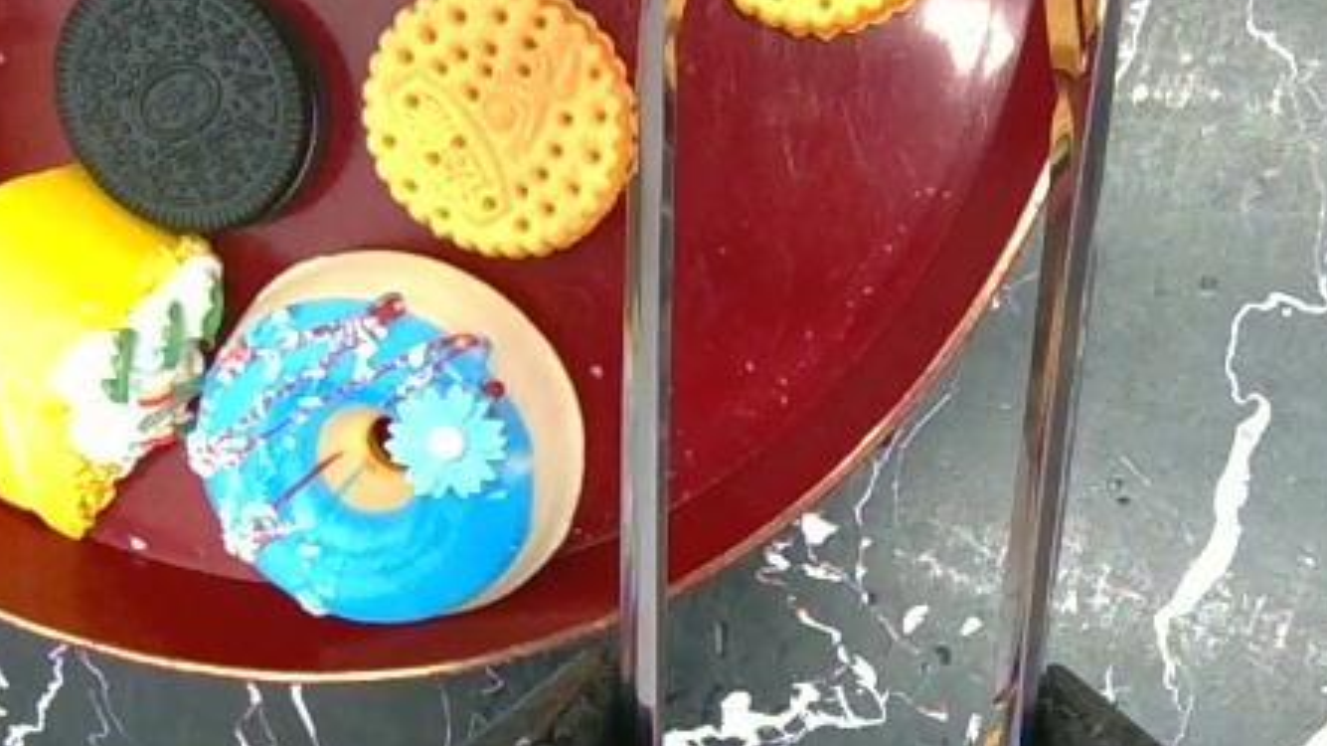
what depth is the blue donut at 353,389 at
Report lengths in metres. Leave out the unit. 0.22
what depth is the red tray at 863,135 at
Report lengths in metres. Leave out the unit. 0.23
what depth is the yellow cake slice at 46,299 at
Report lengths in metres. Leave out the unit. 0.21
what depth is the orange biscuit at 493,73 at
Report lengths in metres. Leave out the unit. 0.22
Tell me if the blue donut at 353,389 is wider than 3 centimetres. Yep
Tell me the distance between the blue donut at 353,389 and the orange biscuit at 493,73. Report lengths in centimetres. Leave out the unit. 6
